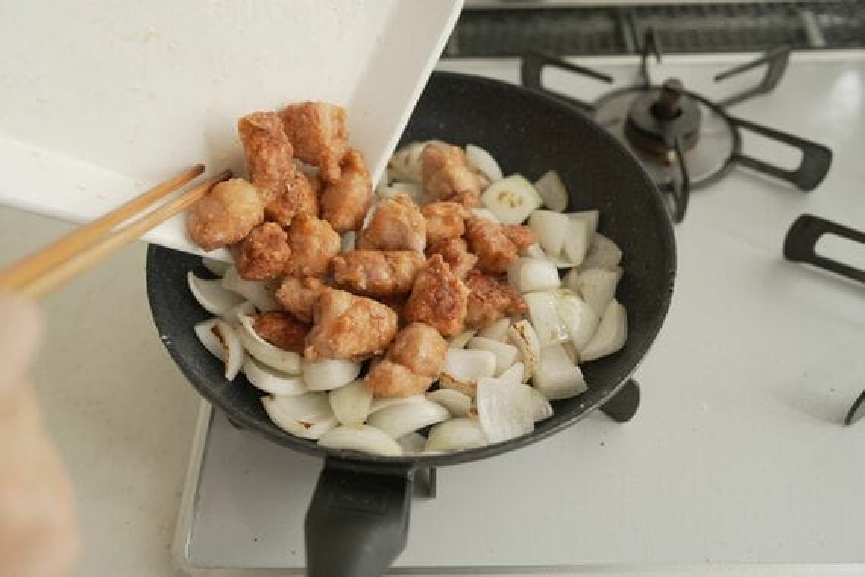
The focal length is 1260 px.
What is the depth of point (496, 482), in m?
0.634
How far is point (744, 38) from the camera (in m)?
0.853
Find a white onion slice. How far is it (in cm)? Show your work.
Location: (361, 441)
Edge pixels: (322, 436), (401, 447)
Size in the image = sqrt((401 - 322)**2 + (447 - 436)**2) = 80 px
Physical size ~ 3.7 cm
Depth = focal length * physical size / size in the image = 1260 * 3.7 / 80 = 58.3 cm
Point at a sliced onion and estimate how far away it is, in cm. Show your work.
Location: (408, 418)
Edge pixels: (369, 424), (446, 410)
Size in the image = sqrt((446 - 369)**2 + (424 - 410)**2) = 78 px
Physical size ~ 3.7 cm
Depth = focal length * physical size / size in the image = 1260 * 3.7 / 78 = 59.8 cm
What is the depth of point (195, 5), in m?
0.593
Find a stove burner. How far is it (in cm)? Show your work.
Location: (686, 126)
Edge pixels: (522, 78), (826, 166)
Size in the image = sqrt((826 - 522)**2 + (166 - 78)**2) = 316 px
Physical size ~ 19.2 cm
Depth = focal length * physical size / size in the image = 1260 * 19.2 / 316 = 76.6 cm
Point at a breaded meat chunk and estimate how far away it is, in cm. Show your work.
Location: (377, 271)
Edge pixels: (333, 272), (422, 266)
Size in the image = sqrt((422 - 333)**2 + (272 - 266)**2) = 89 px
Physical size ~ 4.4 cm
Depth = focal length * physical size / size in the image = 1260 * 4.4 / 89 = 62.3 cm
